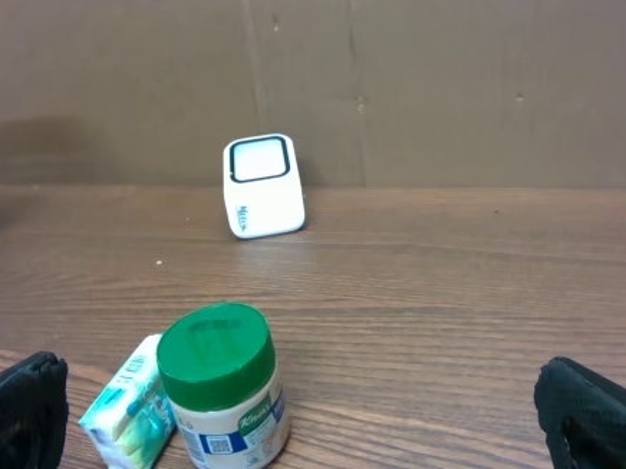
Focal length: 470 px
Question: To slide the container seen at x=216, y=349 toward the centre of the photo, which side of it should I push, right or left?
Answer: Left

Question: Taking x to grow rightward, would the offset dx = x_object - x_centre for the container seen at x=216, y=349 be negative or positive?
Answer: Negative

